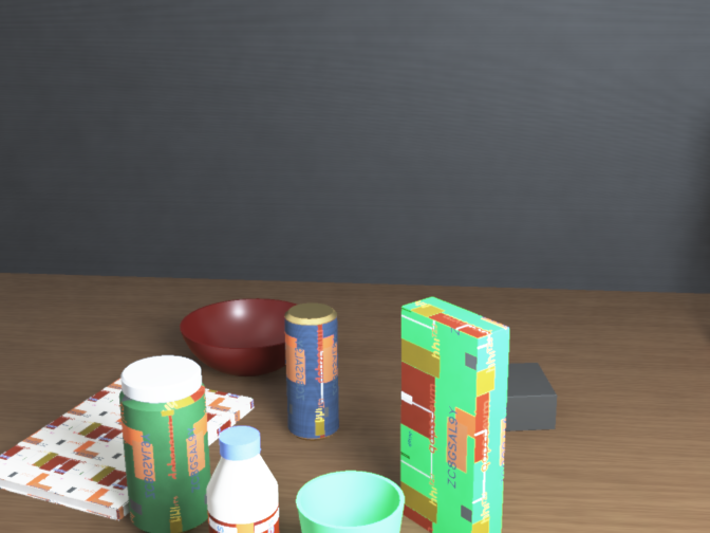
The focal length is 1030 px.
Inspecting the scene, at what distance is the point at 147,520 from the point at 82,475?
0.12m

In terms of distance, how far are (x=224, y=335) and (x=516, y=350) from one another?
1.185ft

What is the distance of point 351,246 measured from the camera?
148.8cm

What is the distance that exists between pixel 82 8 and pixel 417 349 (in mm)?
831

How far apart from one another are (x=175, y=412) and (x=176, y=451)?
35 mm

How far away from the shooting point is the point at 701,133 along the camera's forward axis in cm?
138.1

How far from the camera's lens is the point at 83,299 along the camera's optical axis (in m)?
1.45

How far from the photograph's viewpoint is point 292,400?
104.3 centimetres

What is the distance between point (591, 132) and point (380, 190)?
0.30m

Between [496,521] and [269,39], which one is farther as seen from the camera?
[269,39]

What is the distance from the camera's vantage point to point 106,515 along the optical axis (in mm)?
920

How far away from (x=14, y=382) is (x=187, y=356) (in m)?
0.20

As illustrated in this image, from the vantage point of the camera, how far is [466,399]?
2.680ft

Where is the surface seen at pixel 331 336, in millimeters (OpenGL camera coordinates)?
(-24, -70, -1021)

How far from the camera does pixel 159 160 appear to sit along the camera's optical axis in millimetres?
1479

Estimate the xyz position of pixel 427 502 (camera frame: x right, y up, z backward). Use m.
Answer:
(0.063, -0.204, -0.886)

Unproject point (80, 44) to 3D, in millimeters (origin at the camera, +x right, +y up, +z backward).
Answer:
(-385, 311, -1437)

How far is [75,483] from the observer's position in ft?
3.13

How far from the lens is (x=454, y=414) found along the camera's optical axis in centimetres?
83.2

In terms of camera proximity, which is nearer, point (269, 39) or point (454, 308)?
point (454, 308)
